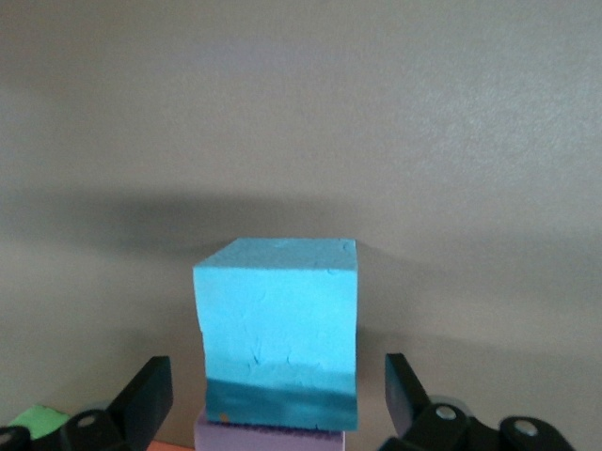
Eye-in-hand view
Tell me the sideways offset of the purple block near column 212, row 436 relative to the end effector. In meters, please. left by 0.024 meters
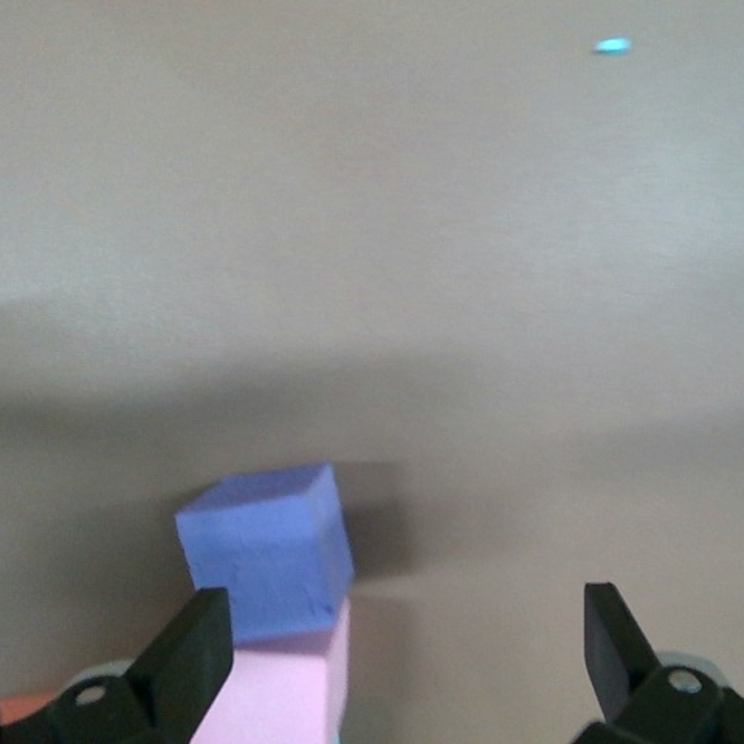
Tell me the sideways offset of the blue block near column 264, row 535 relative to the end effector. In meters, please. left by 0.067 meters
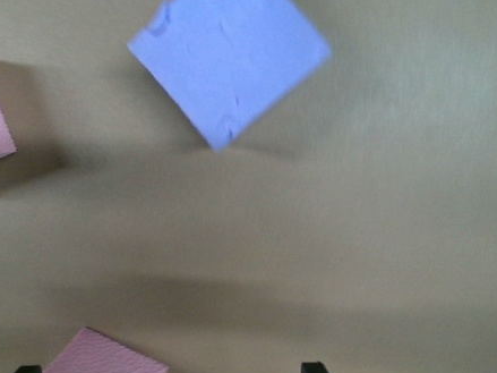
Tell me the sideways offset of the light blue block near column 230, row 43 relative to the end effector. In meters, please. right by 0.023 meters
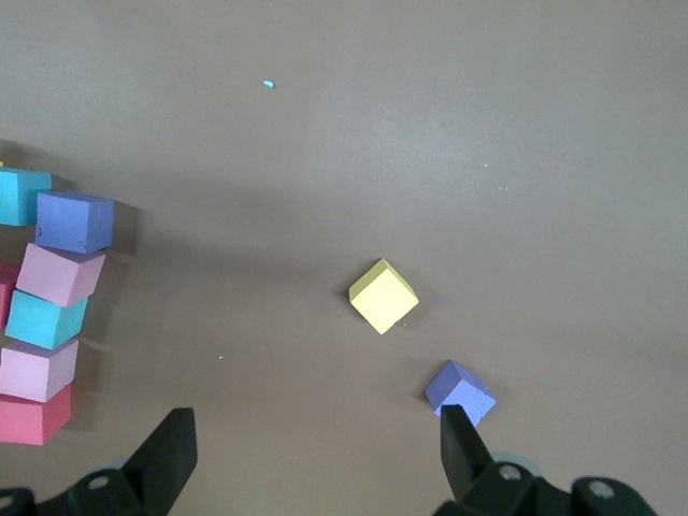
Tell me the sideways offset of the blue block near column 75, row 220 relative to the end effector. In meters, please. left by 0.300 meters
